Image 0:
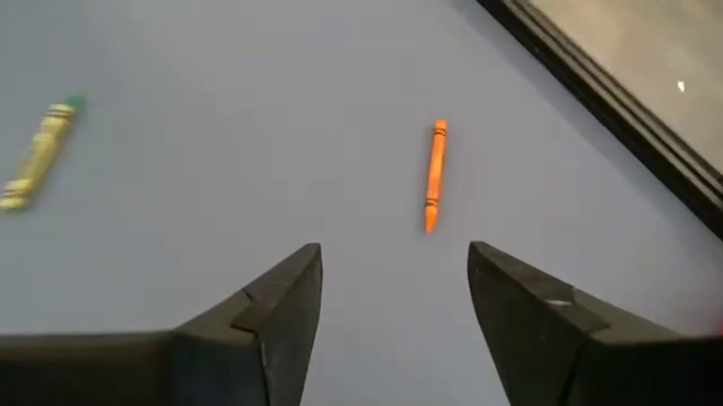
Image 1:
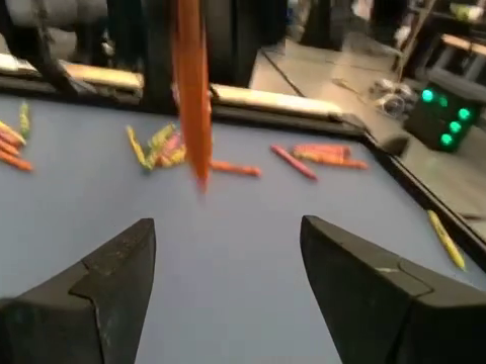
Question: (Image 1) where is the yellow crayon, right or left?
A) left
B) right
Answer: B)

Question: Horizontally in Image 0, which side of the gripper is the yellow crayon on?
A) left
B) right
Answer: A)

